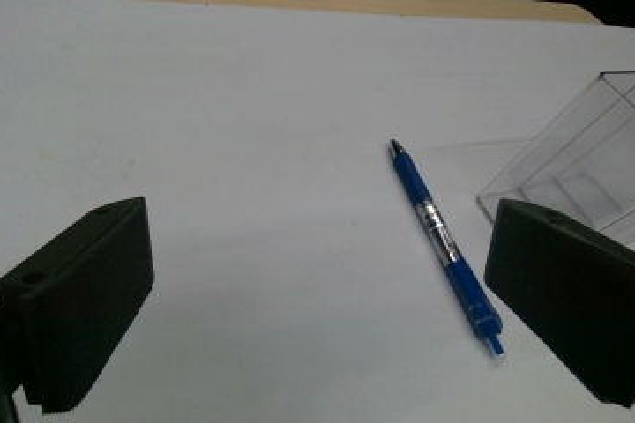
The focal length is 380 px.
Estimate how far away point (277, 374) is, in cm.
17.2
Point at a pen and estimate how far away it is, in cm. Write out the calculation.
Location: (445, 244)
Endpoints: (392, 154), (502, 353)
Span in the image = √((502 - 392)² + (353 - 154)²) = 227 px
Physical span ≈ 13.5 cm
Depth = focal length × physical span / span in the image = 380 × 13.5 / 227 = 22.6 cm
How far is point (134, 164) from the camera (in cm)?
21.8
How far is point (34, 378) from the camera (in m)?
0.062
